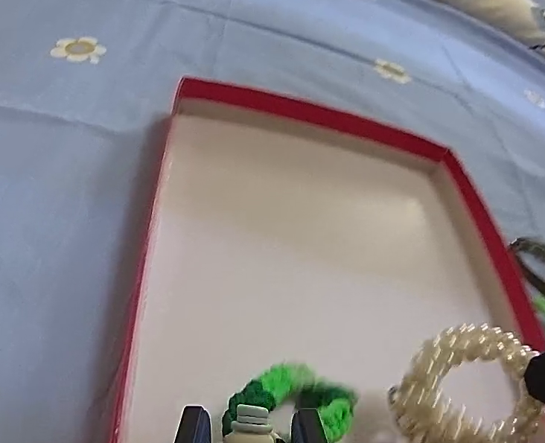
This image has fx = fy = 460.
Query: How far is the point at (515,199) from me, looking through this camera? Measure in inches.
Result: 14.9
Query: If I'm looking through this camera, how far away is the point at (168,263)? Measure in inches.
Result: 8.4
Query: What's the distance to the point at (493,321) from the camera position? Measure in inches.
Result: 10.0
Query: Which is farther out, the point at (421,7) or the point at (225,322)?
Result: point at (421,7)
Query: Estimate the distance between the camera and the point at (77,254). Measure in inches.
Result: 7.9
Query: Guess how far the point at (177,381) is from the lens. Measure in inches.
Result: 6.7
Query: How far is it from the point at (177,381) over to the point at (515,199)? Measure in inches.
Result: 13.5
